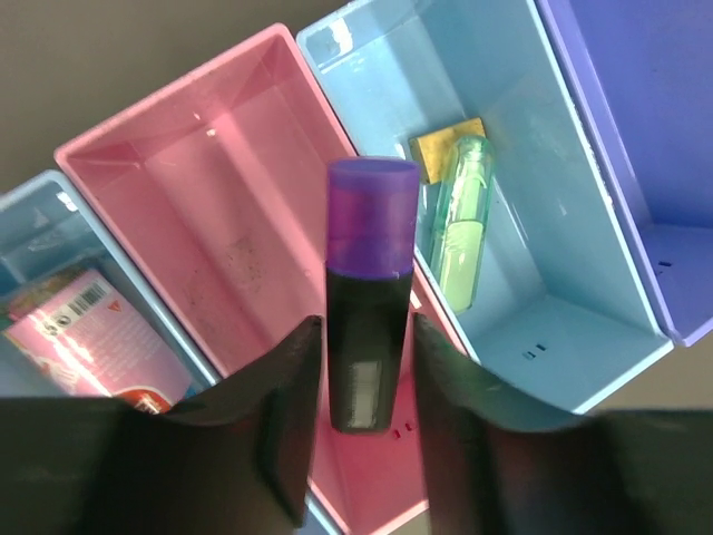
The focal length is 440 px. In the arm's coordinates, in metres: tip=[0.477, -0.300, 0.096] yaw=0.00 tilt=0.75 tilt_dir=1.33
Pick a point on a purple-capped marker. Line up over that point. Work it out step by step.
Purple-capped marker: pixel (370, 223)
Spot straight below the gripper: (364, 324)
Gap right in the image ~ -0.005 m
Gap up in the image ~ 0.036 m
Image right, in the arm's axes = (cos(yaw), sin(yaw)) = (cos(0.00), sin(0.00)) = (1.000, 0.000)
Image up, in the arm's axes = (-sin(yaw), cos(yaw)) = (0.000, 1.000)
Move = gap right * image right + gap up * image up = -0.005 * (1.000, 0.000) + 0.036 * (0.000, 1.000) = (-0.005, 0.036) m
New position = tip + move = (0.477, -0.300) + (-0.005, 0.036) = (0.472, -0.264) m
Length of the move = sqrt((-0.005)**2 + 0.036**2) = 0.036 m
Lined up to begin with (within 0.02 m)? 0.036 >= 0.02, so no
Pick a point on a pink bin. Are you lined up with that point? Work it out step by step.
Pink bin: pixel (224, 223)
Spot straight below the gripper: (364, 324)
Gap right in the image ~ -0.052 m
Gap up in the image ~ 0.033 m
Image right, in the arm's axes = (cos(yaw), sin(yaw)) = (cos(0.00), sin(0.00)) = (1.000, 0.000)
Image up, in the arm's axes = (-sin(yaw), cos(yaw)) = (0.000, 1.000)
Move = gap right * image right + gap up * image up = -0.052 * (1.000, 0.000) + 0.033 * (0.000, 1.000) = (-0.052, 0.033) m
New position = tip + move = (0.477, -0.300) + (-0.052, 0.033) = (0.425, -0.267) m
Length of the move = sqrt((-0.052)**2 + 0.033**2) = 0.062 m
Lined up (within 0.02 m)? 0.062 >= 0.02, so no
